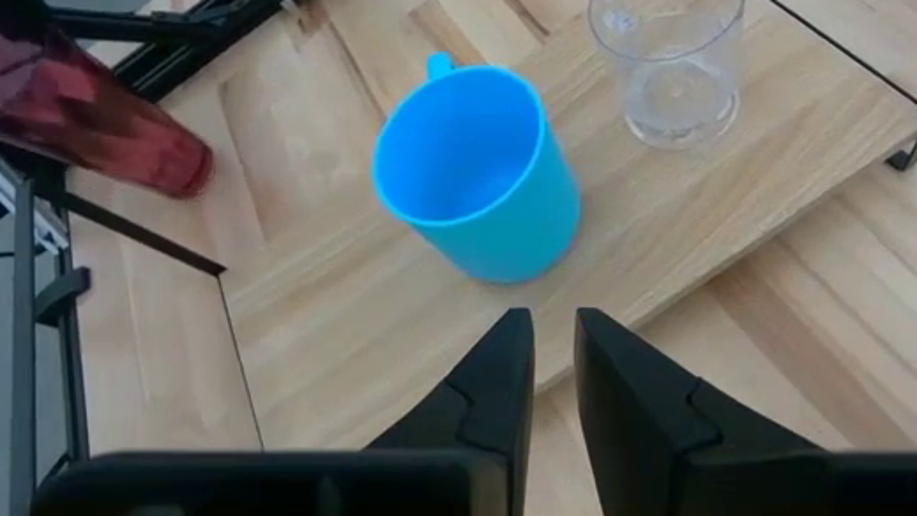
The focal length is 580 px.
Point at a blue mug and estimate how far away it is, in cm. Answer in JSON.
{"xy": [472, 174], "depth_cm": 34.2}
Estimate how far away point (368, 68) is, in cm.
52.0
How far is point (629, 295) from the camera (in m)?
0.305
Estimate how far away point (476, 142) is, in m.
0.328
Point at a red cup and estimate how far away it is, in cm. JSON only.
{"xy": [37, 94], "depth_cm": 41.9}
